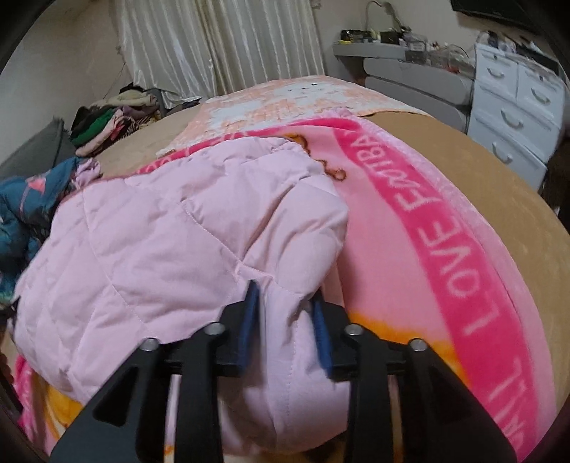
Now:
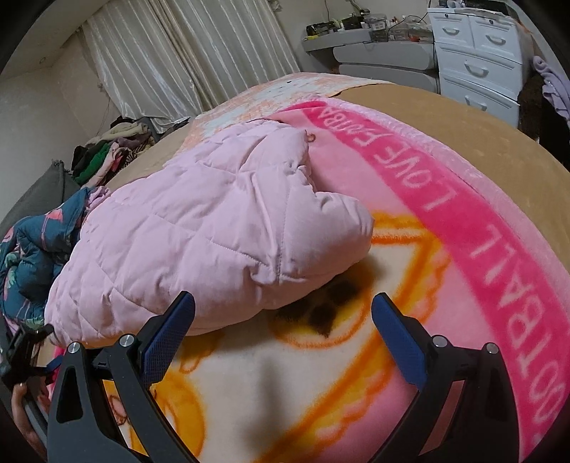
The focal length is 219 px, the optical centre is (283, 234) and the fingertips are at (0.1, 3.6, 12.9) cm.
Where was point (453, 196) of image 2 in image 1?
[495, 318]
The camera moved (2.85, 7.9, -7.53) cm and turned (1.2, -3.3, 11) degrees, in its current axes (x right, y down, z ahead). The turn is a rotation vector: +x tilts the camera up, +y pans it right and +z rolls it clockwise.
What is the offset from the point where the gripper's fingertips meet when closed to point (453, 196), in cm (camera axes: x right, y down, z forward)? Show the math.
Same point in image 1: (495, 318)
Lens distortion: too large to triangulate
Depth ≈ 17.6 cm
Right of the camera ≈ 17.9 cm
Down from the camera ≈ -3.9 cm
From the fingertips = (right, down, depth) - fingertips = (17.9, -3.9, 17.6) - (0.1, 3.6, 12.9) = (17.8, -7.5, 4.7) cm
Between the fingers? no
